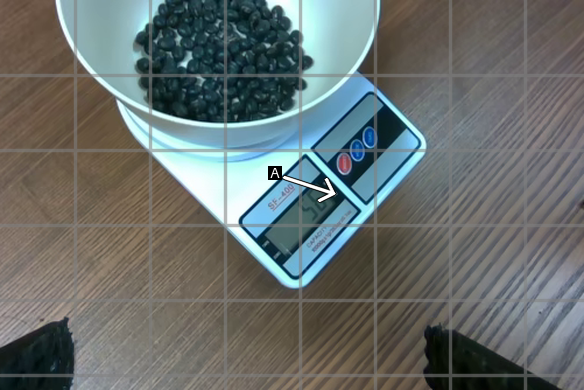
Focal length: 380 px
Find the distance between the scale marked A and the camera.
Somewhere near 261mm.

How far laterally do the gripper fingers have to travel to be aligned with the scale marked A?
Roughly 52mm right for the scale marked A.

